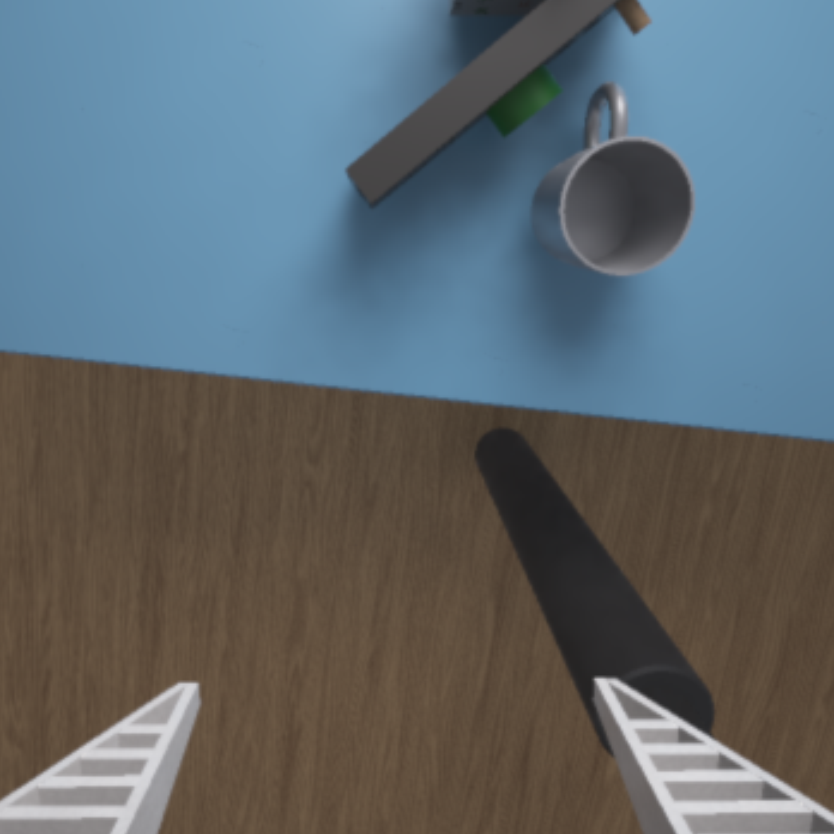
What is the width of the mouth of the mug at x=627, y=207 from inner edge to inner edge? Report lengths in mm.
70
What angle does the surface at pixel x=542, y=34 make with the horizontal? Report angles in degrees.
0
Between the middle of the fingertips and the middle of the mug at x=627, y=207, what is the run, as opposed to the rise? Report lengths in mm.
161
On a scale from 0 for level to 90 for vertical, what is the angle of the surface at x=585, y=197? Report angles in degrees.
0
